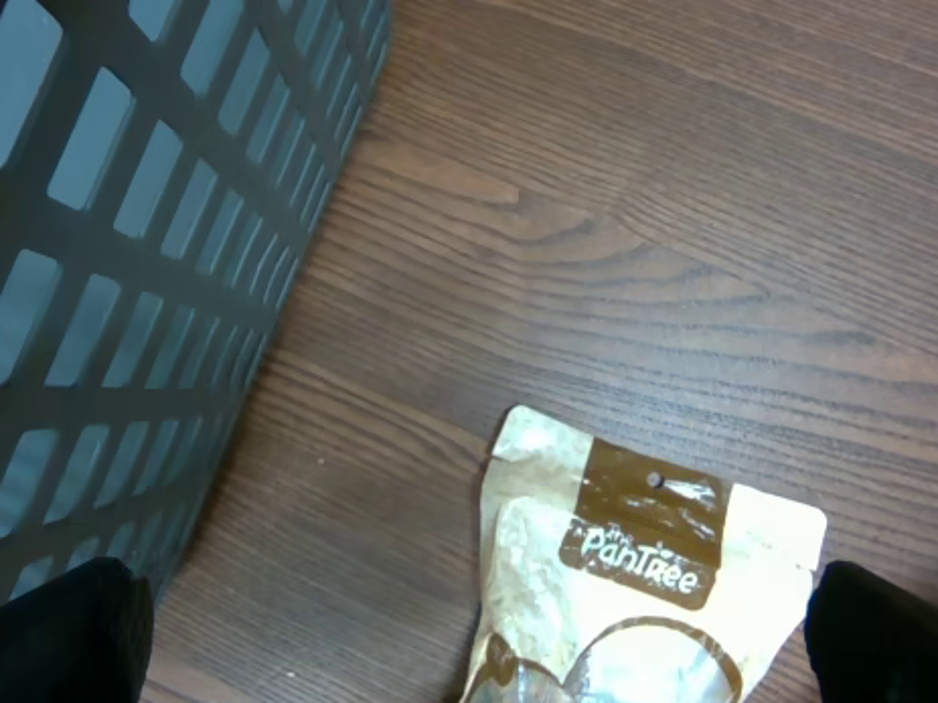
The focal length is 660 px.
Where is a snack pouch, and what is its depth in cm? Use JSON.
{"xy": [649, 560], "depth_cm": 30.0}
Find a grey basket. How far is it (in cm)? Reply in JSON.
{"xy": [77, 150], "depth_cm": 12.3}
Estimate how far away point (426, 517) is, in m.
0.32
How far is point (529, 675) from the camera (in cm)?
28.6
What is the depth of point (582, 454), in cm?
31.9
